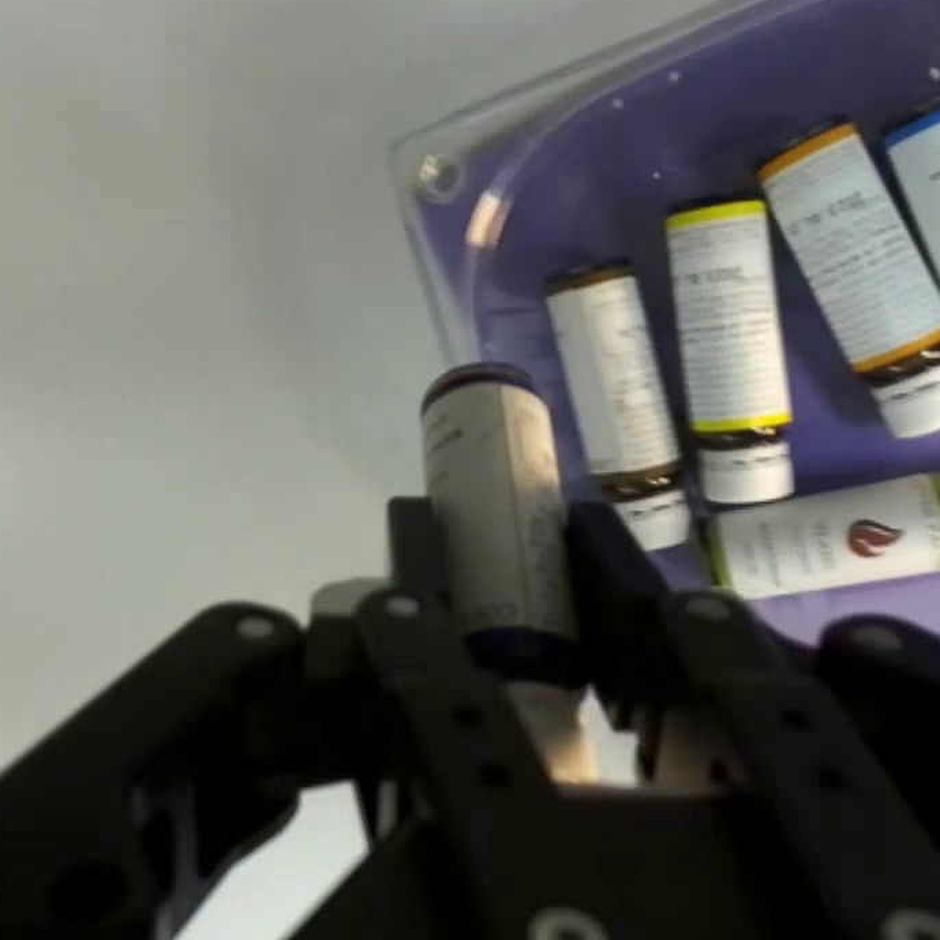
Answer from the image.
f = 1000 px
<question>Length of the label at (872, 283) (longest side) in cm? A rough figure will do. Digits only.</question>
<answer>6</answer>
